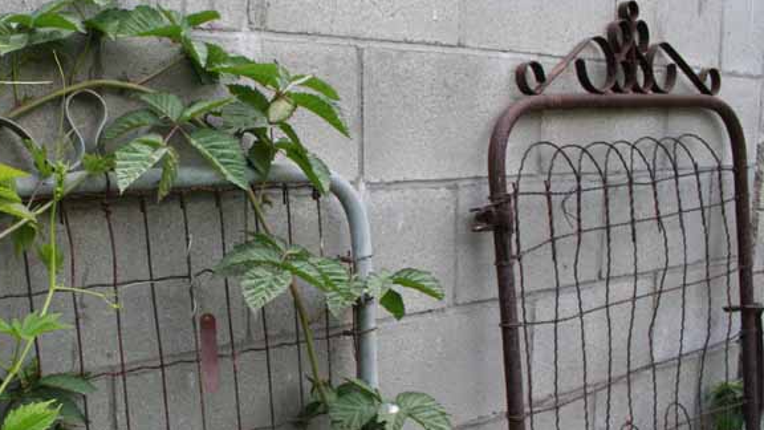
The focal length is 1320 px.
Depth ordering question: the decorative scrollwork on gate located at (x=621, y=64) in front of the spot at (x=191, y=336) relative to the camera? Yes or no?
No

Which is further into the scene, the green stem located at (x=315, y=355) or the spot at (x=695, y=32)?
The spot at (x=695, y=32)

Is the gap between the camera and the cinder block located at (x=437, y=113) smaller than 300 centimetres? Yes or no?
Yes

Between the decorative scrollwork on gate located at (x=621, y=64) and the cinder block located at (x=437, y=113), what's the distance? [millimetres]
476 millimetres

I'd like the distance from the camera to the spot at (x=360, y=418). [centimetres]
182.5 centimetres

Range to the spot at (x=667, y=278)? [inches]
98.8 inches

